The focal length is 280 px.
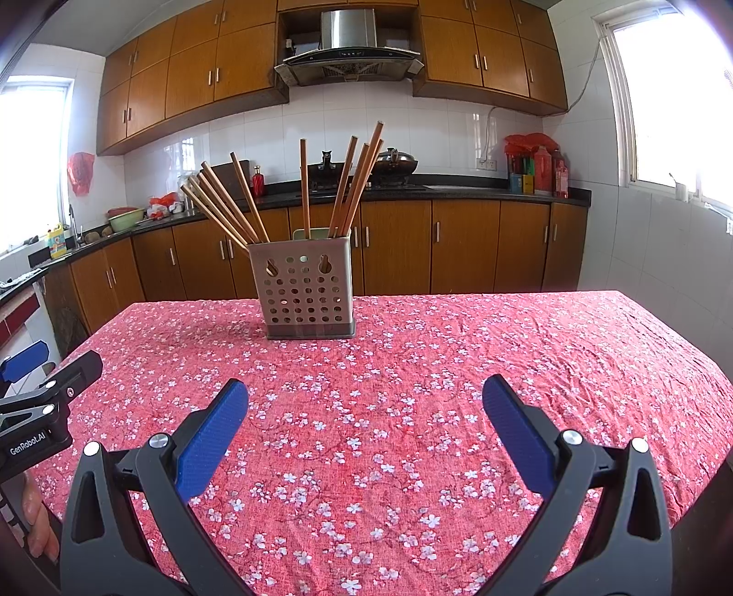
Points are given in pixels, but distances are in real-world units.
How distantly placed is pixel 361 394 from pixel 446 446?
10.3 centimetres

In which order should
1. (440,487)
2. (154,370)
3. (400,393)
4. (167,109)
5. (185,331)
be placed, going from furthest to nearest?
(167,109)
(185,331)
(154,370)
(400,393)
(440,487)

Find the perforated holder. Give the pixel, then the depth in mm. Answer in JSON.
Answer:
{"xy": [305, 287], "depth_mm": 347}

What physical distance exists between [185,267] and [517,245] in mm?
1946

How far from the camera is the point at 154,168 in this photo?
5.344 feet

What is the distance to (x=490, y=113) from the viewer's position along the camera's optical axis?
1614 mm

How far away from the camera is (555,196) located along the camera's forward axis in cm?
141.3

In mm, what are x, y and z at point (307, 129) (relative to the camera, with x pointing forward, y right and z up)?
(1637, -397, 1137)

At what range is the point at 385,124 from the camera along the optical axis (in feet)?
5.420

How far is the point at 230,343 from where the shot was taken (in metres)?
0.369

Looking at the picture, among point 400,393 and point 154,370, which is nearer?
point 400,393

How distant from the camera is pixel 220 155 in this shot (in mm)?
1658

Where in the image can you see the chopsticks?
(229, 202)

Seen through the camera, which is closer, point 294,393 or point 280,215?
point 294,393

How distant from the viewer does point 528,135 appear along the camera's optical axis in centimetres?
156.9

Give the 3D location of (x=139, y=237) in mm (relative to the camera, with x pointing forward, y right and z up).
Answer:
(1318, -1416, 375)

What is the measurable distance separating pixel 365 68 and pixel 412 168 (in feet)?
2.388

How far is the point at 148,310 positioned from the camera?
0.471 meters

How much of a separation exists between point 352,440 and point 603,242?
1.890 meters
